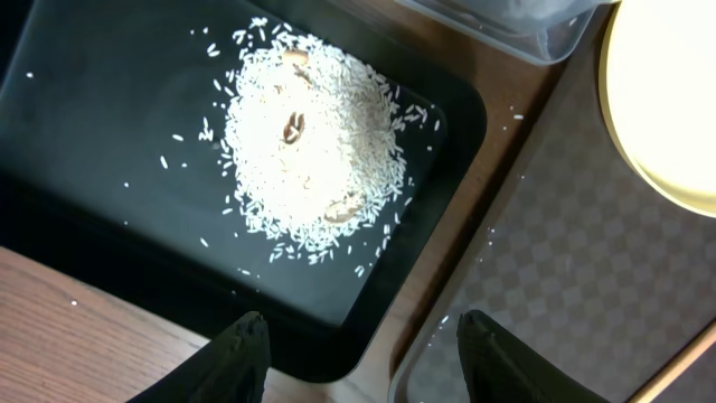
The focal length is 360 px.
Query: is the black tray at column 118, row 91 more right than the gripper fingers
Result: No
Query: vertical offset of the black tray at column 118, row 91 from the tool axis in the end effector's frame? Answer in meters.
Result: Go 0.037m up.
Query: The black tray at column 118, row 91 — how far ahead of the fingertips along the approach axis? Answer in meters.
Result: The black tray at column 118, row 91 is 0.151m ahead.
